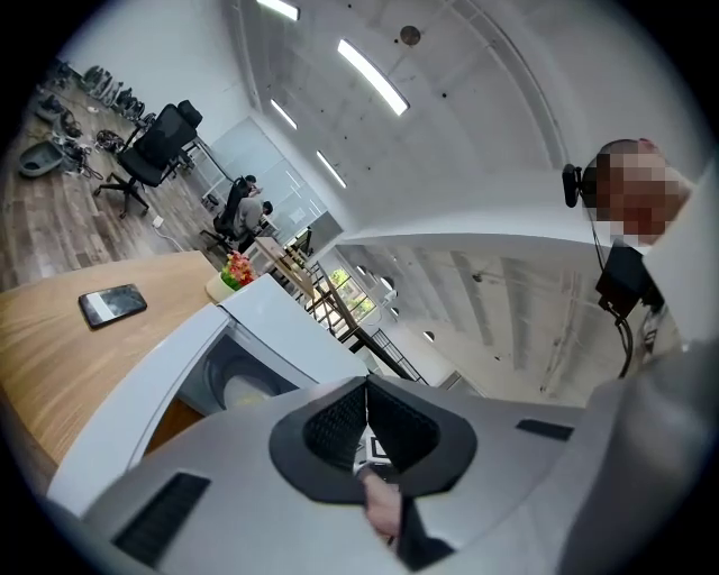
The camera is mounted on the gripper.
Report the depth value at the spot at pixel 411,263.
509 centimetres
Distance, the spot at pixel 403,249 to the spot at pixel 253,313?
513 centimetres
camera to the spot at pixel 253,313 longer than camera to the spot at pixel 333,413? Return a boolean.
true
Depth-wise, which is further back, the spot at pixel 344,139 or the spot at pixel 403,249?
the spot at pixel 403,249
Give me the depth of the spot at pixel 315,236.
489 centimetres
